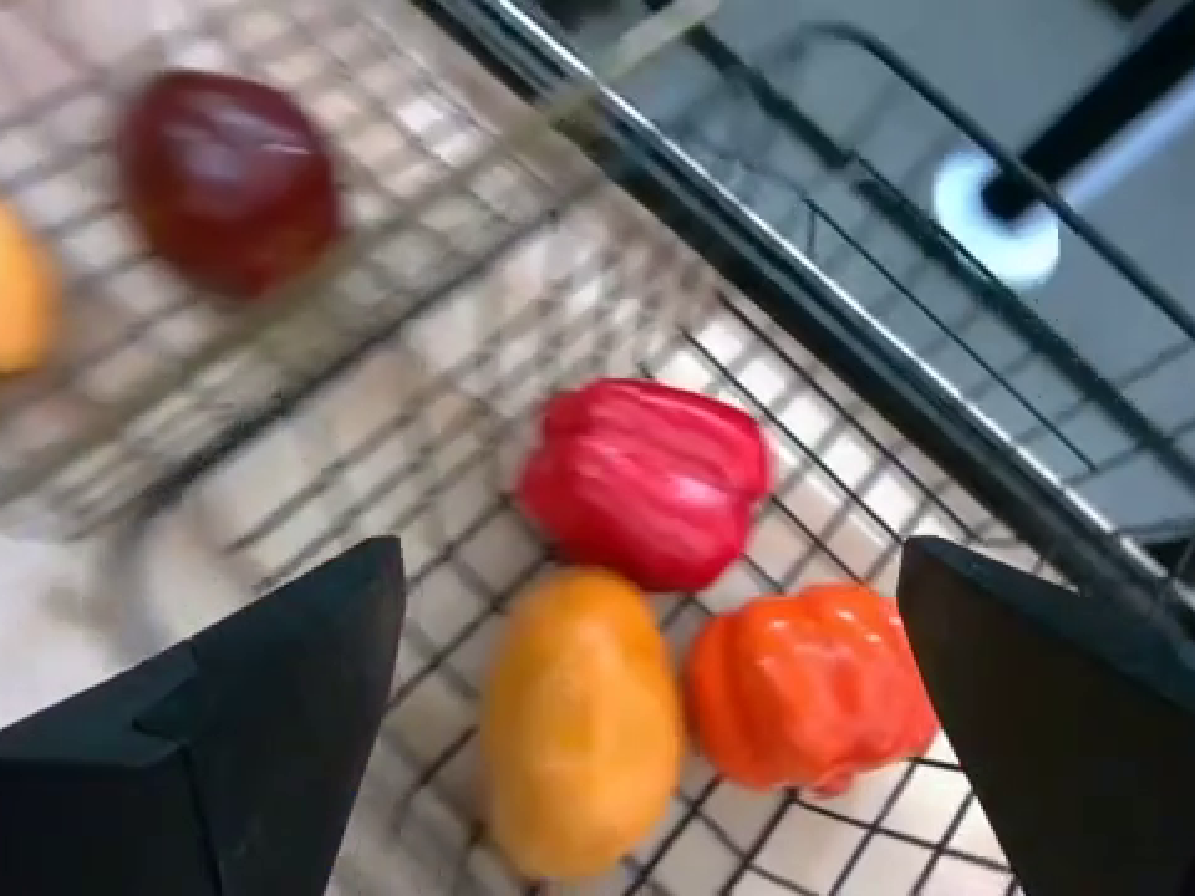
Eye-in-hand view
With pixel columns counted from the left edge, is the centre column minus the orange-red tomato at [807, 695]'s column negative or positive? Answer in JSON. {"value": "negative"}
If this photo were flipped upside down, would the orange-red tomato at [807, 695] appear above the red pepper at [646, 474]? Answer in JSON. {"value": "yes"}
